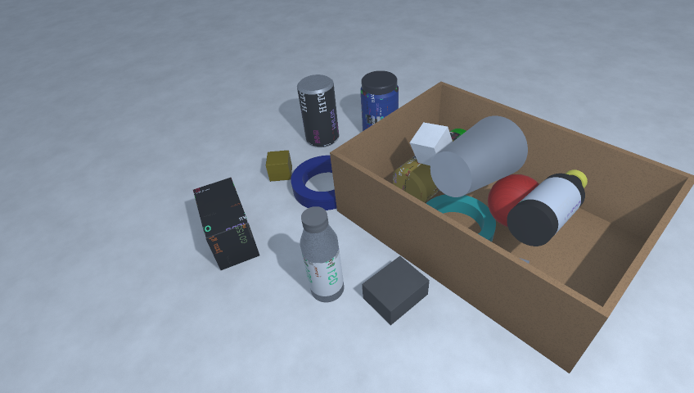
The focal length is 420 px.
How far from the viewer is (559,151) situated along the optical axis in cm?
61.1

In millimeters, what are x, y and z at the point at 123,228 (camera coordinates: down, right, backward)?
(53, -366, -681)

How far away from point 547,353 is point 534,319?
0.162 feet

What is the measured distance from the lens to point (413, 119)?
69.4cm

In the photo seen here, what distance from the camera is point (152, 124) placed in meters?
0.908

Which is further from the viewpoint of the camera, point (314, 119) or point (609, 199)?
point (314, 119)

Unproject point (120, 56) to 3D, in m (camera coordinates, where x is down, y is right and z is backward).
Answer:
(-0.397, -0.644, -1.181)

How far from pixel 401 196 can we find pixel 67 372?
46.4 centimetres

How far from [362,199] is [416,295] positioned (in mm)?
155

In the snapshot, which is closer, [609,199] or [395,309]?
[395,309]

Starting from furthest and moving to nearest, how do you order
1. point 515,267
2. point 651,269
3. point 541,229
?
point 651,269, point 541,229, point 515,267

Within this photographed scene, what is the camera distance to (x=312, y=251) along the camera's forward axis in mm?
483

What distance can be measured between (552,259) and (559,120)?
1.173 ft

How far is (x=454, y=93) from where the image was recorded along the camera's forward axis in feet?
2.282

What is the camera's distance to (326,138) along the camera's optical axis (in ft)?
2.576

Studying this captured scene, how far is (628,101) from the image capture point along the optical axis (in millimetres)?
839

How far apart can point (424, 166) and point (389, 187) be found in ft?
0.409

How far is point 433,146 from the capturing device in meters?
0.580

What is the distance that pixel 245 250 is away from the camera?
1.966 ft

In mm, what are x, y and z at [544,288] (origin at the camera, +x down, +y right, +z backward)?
(93, 200, -421)

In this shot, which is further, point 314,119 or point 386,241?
point 314,119

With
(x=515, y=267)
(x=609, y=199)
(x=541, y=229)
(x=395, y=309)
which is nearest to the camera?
(x=515, y=267)

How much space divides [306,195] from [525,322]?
36.5 centimetres
